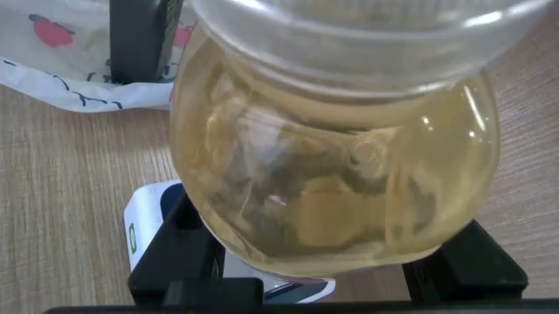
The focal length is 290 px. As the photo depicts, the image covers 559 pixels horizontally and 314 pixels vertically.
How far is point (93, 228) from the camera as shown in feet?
0.564

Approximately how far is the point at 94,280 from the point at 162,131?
10.9 centimetres

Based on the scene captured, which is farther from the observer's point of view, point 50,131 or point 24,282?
point 50,131

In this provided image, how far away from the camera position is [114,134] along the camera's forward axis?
0.203 m

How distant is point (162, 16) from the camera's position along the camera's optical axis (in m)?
0.197

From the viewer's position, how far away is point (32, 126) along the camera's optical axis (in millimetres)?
180

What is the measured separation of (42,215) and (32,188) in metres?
0.017

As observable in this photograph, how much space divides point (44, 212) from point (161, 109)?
0.342 feet

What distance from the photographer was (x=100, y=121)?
202 mm

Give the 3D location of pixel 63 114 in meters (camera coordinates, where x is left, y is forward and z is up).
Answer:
(0.146, 0.192, 0.027)

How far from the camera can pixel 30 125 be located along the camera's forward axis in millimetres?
179

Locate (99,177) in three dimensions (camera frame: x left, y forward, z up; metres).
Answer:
(0.118, 0.185, -0.015)

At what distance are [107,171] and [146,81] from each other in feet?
0.274

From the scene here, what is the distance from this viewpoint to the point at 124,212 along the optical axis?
17.2cm

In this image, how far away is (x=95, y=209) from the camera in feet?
0.580

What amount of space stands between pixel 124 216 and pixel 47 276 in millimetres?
47

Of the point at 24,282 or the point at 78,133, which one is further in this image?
the point at 78,133

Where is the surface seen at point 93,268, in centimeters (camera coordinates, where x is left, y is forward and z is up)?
(10.8, 16.4, -6.6)

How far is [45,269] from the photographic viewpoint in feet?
0.505
